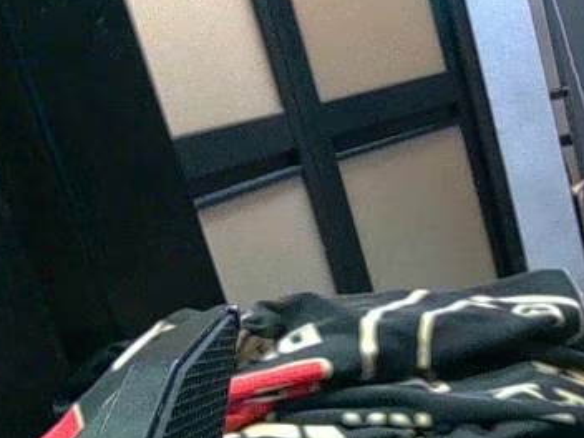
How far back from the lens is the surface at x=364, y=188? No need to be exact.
Looks like 39 inches.
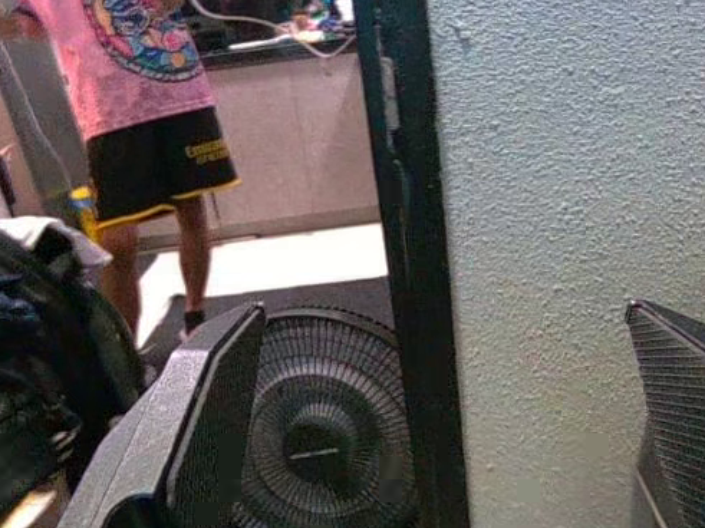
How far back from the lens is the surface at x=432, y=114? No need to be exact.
Looks like 12 inches.
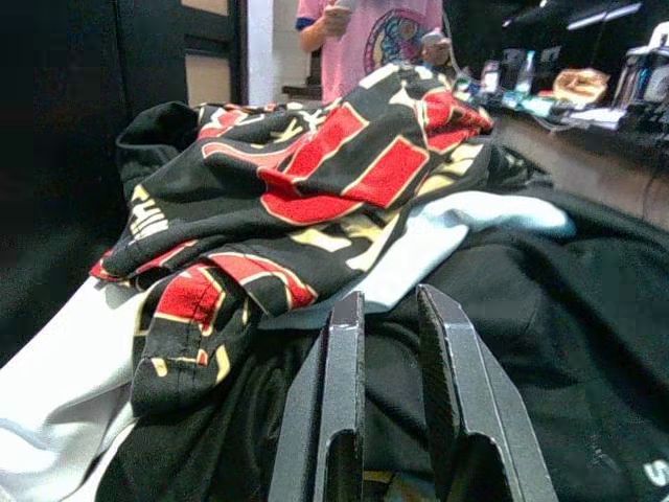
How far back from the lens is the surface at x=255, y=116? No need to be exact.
Looks like 12 inches.
